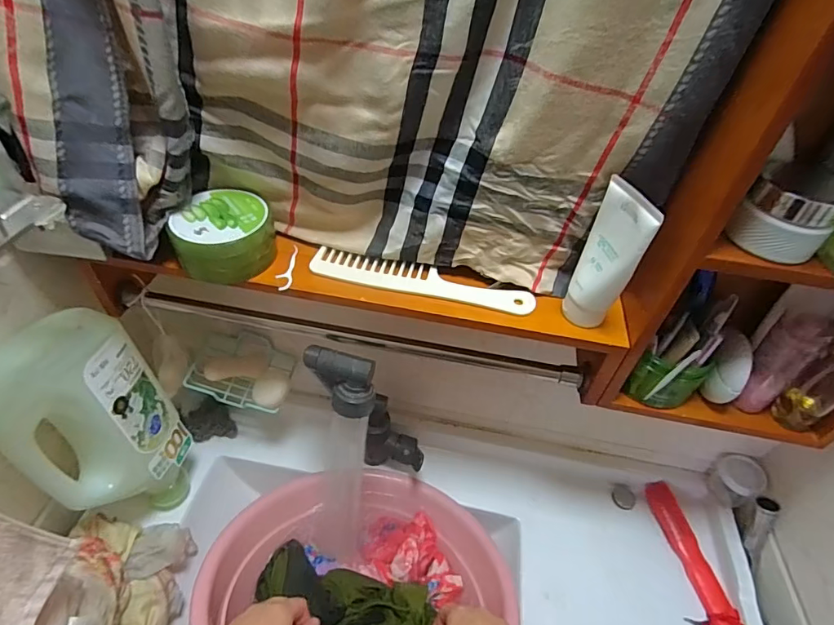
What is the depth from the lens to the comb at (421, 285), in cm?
49.3
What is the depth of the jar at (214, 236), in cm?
48.5
